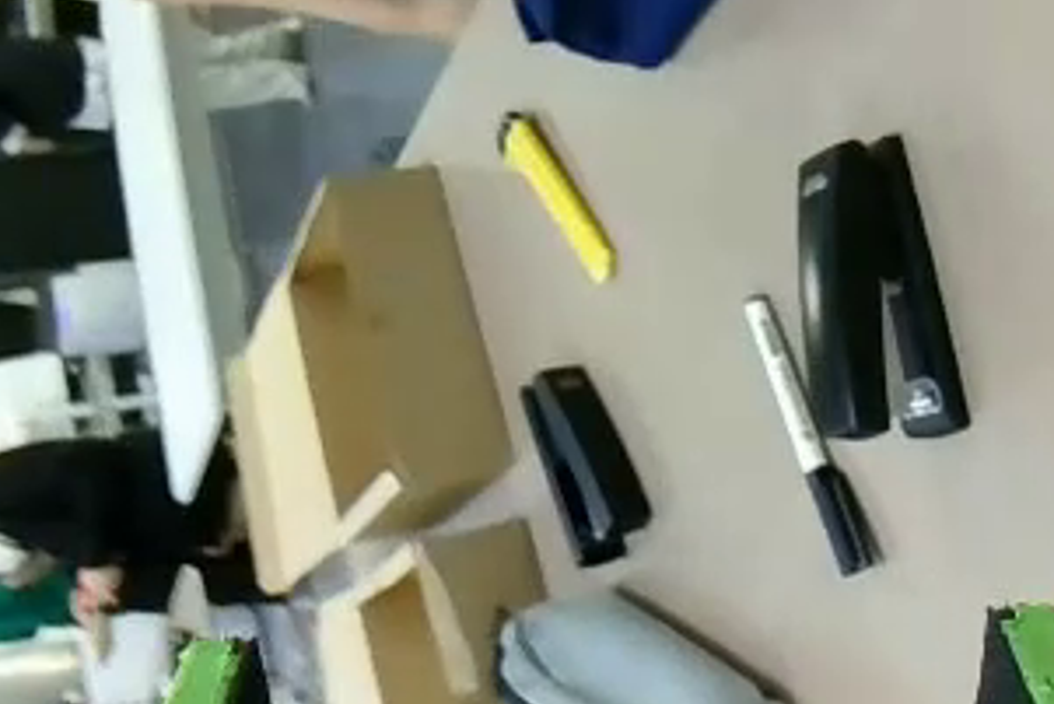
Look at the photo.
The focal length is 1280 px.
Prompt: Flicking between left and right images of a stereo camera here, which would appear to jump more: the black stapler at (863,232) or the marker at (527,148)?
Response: The black stapler.

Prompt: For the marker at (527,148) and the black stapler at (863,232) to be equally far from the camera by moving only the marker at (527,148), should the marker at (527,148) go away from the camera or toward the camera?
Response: Toward the camera.

